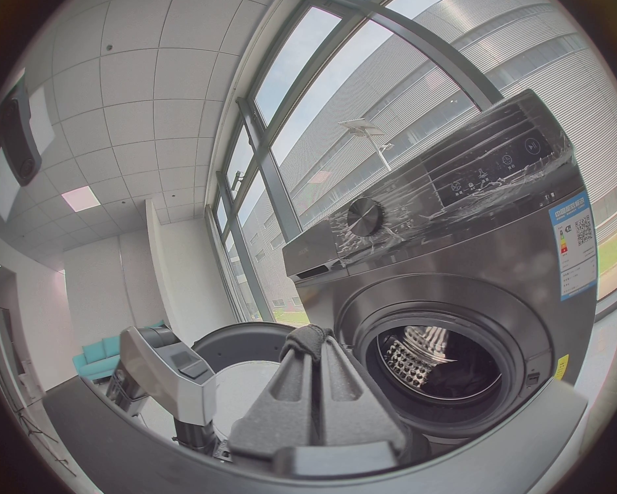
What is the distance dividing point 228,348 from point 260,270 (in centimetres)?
211.3

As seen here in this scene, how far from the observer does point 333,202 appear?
1.204 metres

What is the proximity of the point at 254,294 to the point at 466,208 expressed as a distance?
2.698 meters

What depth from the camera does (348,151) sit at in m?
1.002

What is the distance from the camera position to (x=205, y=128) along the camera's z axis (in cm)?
172.9

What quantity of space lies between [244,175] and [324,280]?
7.019 feet

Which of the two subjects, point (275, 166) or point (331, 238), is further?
point (275, 166)

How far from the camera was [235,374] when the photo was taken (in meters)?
0.306

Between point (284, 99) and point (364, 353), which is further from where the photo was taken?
point (284, 99)

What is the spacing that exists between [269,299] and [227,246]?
1.535 m

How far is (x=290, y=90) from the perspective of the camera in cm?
109.1

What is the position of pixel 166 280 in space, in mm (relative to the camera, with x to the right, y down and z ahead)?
(-2362, 561, 2327)

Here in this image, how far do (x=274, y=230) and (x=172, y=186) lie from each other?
2.168m

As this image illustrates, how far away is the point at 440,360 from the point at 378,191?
1.778 ft

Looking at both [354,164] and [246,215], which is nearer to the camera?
[354,164]

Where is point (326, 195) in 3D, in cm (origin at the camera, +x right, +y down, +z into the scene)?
(13.2, -38.2, 123.8)

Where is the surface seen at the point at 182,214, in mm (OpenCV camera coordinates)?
(-2745, -700, 3163)

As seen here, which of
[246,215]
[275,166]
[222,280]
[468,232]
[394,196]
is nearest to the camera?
[468,232]

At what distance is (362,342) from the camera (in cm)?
32.7

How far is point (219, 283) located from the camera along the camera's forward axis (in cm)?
322.7

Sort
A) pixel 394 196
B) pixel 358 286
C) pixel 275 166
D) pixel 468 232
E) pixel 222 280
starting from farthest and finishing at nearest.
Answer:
1. pixel 222 280
2. pixel 275 166
3. pixel 358 286
4. pixel 394 196
5. pixel 468 232

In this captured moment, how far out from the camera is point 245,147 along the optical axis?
1.909 meters

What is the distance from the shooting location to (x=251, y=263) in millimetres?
2447
